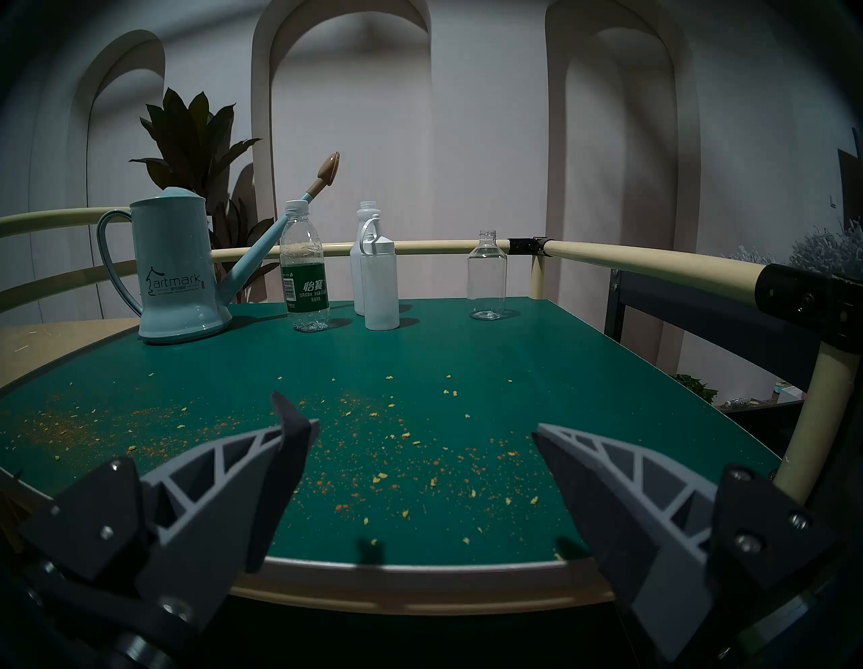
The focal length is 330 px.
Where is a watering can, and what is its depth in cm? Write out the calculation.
Pixel: (184, 307)
Edge pixels: (173, 186), (229, 323)
Size in the image = √((229 − 173)² + (323 − 186)²) = 148 px
Actual size ≈ 21.6 cm
Depth = focal length × actual size / size in the image = 330 × 21.6 / 148 = 48.2 cm
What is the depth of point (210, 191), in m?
1.303
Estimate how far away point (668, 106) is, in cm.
146.2
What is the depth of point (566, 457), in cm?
8.8
